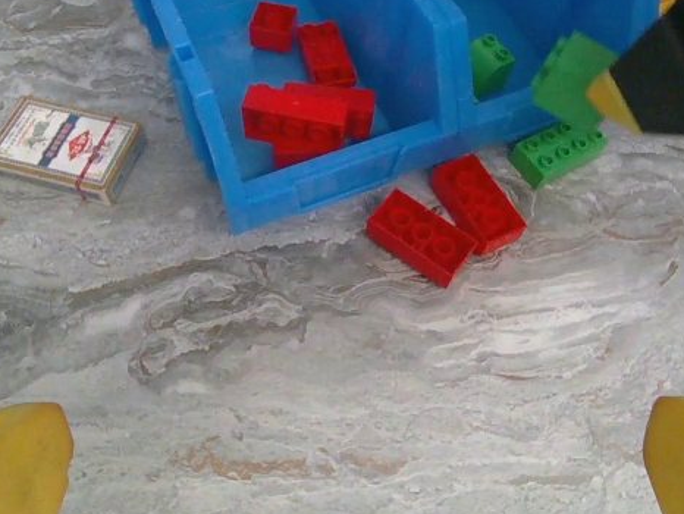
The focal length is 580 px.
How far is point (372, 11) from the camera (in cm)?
39.3
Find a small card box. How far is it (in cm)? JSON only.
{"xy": [63, 147], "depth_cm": 38.0}
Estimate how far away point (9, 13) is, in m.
0.467
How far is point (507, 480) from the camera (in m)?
0.311
